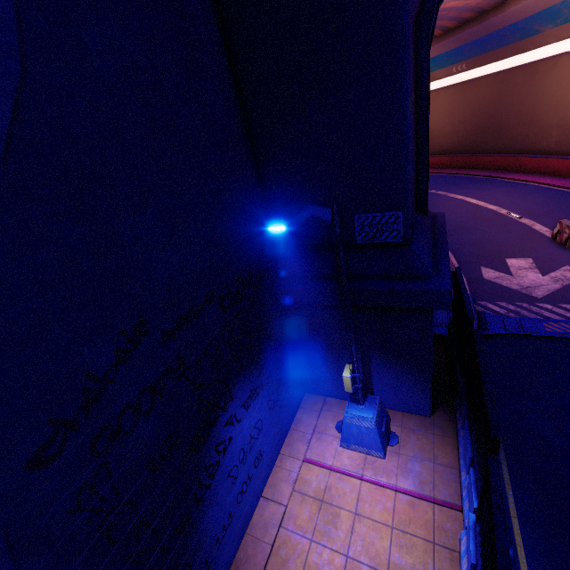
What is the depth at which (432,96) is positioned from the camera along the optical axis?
3011cm

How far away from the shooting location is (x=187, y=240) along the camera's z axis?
4379 millimetres

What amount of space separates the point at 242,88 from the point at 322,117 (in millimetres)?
1669

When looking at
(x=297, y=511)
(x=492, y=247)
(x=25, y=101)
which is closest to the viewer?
(x=25, y=101)

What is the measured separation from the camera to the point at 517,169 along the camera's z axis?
78.9 ft

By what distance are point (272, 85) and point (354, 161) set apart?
2.01 m

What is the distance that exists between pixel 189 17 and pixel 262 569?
9.50 meters

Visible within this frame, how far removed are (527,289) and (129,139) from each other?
13.5 m

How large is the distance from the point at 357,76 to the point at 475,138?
30.7 meters

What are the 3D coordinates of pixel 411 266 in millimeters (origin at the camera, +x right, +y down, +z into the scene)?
(2451, -355, 5543)

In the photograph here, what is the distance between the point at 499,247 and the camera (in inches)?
556

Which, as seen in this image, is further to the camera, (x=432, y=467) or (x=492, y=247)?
(x=492, y=247)

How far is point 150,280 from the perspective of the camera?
12.5ft

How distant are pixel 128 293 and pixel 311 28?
4906 millimetres

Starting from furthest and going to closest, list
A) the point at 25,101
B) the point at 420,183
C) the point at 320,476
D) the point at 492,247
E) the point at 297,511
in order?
the point at 492,247, the point at 420,183, the point at 320,476, the point at 297,511, the point at 25,101

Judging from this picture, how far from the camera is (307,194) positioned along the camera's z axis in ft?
19.5

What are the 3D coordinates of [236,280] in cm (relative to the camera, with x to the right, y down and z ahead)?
(-94, -9, 550)

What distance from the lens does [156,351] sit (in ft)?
12.8

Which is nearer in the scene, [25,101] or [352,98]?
[25,101]

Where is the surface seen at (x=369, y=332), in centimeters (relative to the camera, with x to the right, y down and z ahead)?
(194, 110, 657)

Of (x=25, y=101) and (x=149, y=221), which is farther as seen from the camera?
(x=149, y=221)

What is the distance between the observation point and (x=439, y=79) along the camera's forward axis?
28.5 metres

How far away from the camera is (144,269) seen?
373 centimetres
